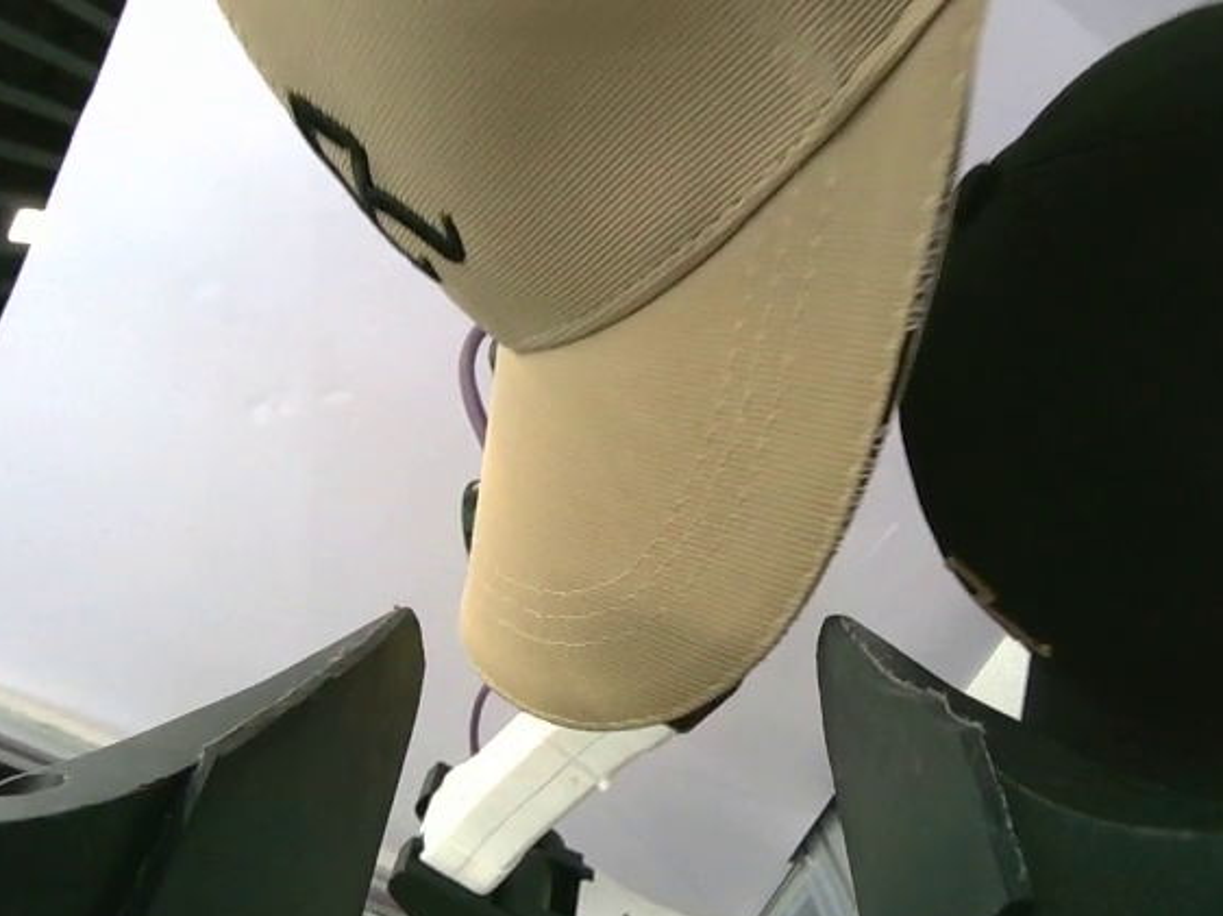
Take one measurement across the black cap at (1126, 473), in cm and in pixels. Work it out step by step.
True span ≈ 17.4 cm
Edges: (1126, 44), (1126, 716)
Span in pixels = 716 - 44 = 672 px
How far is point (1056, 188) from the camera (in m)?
0.20
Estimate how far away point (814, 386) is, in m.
0.12
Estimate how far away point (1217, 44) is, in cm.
18.4
